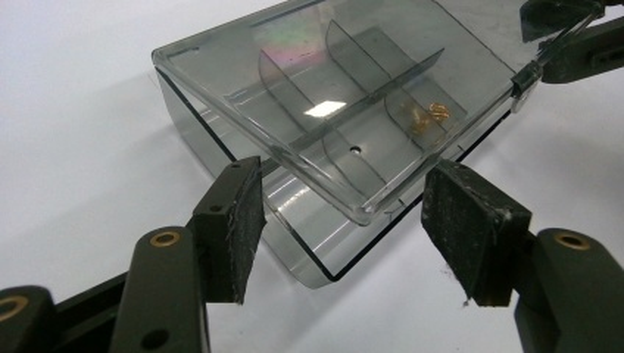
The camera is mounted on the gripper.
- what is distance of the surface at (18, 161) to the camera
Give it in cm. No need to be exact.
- 15 cm
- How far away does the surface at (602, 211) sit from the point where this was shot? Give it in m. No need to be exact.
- 0.23 m
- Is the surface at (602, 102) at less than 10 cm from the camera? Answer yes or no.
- no
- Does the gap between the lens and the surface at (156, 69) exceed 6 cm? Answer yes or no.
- yes
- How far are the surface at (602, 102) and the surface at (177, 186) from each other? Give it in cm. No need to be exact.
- 36 cm
